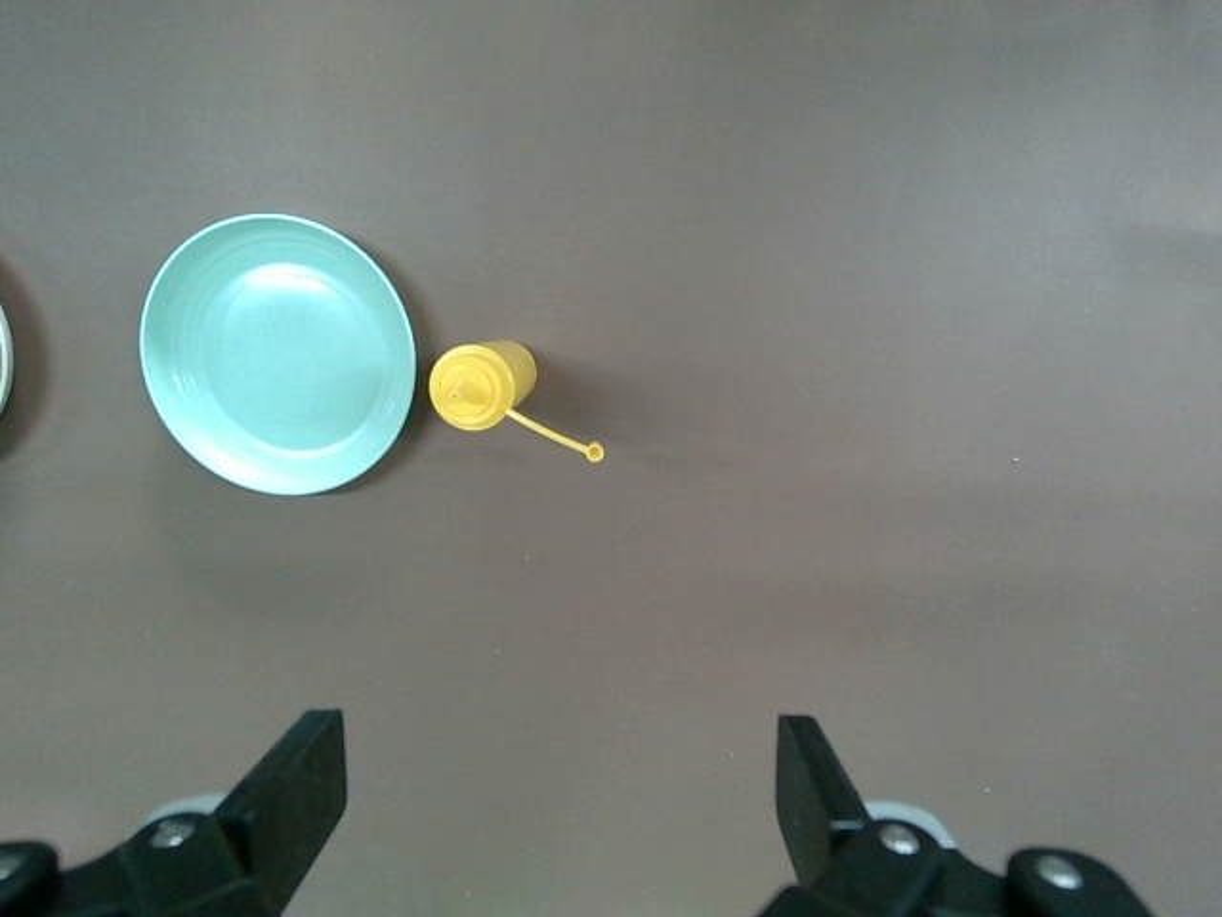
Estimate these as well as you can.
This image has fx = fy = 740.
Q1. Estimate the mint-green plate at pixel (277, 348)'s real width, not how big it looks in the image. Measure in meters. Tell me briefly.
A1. Approximately 0.196m.

